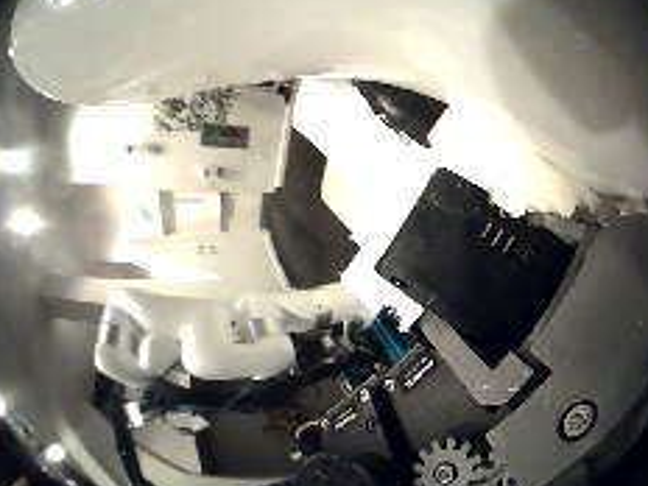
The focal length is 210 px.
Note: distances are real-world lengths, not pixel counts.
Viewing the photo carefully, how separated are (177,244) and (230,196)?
3.802 feet

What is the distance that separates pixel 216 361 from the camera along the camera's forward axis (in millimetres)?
298

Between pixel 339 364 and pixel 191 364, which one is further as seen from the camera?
pixel 339 364

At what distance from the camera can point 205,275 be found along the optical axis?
2877mm

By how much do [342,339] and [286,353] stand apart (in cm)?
28.0

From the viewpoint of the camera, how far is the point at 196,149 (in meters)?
2.322

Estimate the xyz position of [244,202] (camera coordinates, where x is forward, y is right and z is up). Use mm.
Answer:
(3302, -1305, 631)

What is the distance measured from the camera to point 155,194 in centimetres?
245.1

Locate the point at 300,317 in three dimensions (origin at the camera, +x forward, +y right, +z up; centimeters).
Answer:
(44.9, -5.0, -15.9)

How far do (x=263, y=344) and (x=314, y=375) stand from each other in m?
0.140

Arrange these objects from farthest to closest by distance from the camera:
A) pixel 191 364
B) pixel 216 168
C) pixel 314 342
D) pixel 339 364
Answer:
pixel 216 168, pixel 314 342, pixel 339 364, pixel 191 364

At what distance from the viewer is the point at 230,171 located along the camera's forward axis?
2698 millimetres

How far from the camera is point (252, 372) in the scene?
33.7cm

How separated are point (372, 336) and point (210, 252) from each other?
3.202 m

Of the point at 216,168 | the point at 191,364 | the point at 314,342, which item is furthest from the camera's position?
the point at 216,168

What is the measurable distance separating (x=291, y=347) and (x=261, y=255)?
3.071 meters

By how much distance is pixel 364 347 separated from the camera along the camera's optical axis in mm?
559

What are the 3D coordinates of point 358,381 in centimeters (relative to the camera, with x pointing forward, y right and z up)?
(68.8, 11.8, -49.4)

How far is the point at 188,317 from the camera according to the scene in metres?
0.330

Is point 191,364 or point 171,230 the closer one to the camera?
point 191,364

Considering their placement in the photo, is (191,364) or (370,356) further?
(370,356)

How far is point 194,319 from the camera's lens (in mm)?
331

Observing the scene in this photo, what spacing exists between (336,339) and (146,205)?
3.254 m
